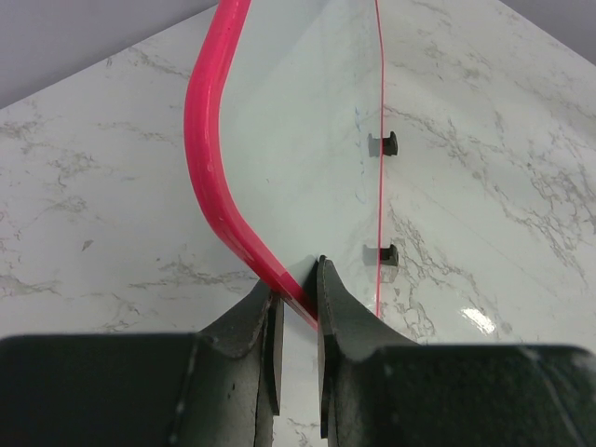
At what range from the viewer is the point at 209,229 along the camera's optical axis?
355mm

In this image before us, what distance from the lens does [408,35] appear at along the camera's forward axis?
1.880 ft

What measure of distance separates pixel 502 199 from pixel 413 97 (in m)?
0.184

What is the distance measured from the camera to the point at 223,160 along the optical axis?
80 mm

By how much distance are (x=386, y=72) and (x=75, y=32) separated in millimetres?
386

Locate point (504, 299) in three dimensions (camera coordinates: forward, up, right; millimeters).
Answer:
(398, -82, 221)

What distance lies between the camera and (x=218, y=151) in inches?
2.92

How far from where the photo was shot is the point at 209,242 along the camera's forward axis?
349 mm

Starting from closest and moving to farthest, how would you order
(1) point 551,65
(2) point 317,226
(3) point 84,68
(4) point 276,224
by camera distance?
(4) point 276,224 < (2) point 317,226 < (3) point 84,68 < (1) point 551,65

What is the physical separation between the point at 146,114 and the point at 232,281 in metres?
0.212

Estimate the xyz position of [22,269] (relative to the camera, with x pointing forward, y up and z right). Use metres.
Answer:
(0.302, -0.038, -0.235)

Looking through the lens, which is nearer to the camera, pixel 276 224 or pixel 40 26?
pixel 276 224

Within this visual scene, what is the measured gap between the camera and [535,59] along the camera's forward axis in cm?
63.2

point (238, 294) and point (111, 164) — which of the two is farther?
point (111, 164)

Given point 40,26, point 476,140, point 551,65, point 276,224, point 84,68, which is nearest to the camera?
point 276,224

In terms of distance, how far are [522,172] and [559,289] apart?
0.163 metres

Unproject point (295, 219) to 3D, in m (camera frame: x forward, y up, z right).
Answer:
(0.124, 0.002, -0.003)

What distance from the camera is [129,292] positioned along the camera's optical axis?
1.026ft

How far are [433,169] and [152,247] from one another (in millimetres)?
340

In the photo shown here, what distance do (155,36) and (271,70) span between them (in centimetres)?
42.6

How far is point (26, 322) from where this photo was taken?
0.938ft

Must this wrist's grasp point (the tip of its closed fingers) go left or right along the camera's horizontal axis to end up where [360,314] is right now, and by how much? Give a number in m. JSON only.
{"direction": "right", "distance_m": 0.017}

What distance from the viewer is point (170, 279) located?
0.325 metres

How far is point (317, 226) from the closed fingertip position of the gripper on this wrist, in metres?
0.019

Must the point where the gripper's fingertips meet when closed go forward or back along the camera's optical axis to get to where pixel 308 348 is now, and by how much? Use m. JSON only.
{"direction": "forward", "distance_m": 0.178}

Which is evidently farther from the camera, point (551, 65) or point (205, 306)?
point (551, 65)

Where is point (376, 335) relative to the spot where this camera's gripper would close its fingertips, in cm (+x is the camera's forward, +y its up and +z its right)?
(-6.7, -0.7, 1.8)
